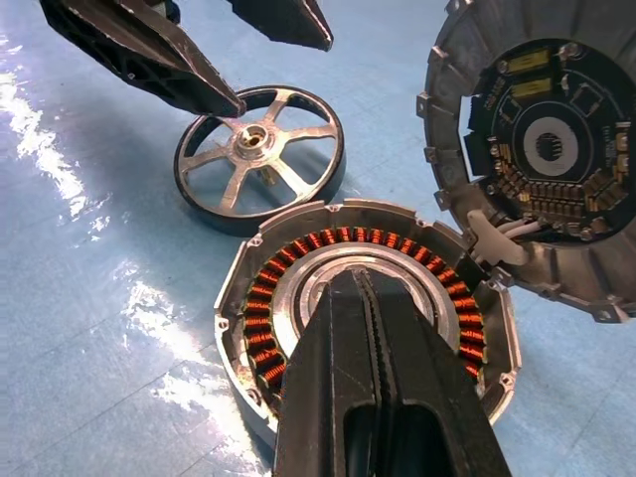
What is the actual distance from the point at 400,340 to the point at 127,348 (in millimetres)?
121

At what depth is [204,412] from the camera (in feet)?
0.446

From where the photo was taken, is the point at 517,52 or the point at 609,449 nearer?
the point at 517,52

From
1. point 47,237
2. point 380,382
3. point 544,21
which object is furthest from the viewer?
point 47,237

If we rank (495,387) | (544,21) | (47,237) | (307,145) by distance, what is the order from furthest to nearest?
(307,145) → (47,237) → (495,387) → (544,21)

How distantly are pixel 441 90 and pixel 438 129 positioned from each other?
14mm

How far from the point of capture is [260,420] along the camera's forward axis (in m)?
0.104

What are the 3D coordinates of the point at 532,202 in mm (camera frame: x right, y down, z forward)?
(66, -11, 117)

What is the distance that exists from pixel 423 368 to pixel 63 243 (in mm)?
183

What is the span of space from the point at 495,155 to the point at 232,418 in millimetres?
124

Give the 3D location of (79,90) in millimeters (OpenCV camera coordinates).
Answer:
(-167, -106, 278)

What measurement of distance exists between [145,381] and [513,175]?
14.4 cm

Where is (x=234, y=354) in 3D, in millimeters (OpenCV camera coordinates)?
(-25, 36, 122)

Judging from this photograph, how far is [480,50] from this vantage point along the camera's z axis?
4.33 inches

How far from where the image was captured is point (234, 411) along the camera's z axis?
136 mm

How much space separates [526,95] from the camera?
0.105 metres

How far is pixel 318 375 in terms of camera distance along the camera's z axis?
0.064 m

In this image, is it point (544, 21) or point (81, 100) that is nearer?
point (544, 21)

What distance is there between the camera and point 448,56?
0.119 meters

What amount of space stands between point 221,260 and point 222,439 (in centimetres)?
7.6

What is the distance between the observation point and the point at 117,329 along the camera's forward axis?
156mm

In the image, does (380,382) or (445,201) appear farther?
(445,201)

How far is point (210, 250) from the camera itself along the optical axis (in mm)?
183
